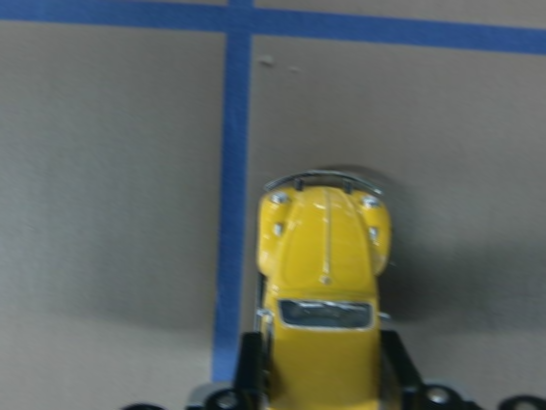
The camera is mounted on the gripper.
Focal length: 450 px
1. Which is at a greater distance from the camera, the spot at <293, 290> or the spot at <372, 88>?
the spot at <372, 88>
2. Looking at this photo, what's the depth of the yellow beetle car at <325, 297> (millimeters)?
141 mm
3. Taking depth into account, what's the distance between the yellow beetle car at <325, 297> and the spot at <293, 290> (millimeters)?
10 mm
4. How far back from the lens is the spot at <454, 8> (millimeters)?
175 mm
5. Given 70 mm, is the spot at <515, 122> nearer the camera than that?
no
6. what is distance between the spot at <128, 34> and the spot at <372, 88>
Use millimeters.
98 mm
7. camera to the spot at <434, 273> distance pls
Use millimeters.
183 mm
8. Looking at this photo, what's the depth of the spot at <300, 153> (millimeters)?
178 mm
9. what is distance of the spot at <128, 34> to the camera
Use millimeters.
174 mm
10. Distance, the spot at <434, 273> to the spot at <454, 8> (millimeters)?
107 mm
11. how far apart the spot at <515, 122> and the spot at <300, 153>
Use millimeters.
88 mm
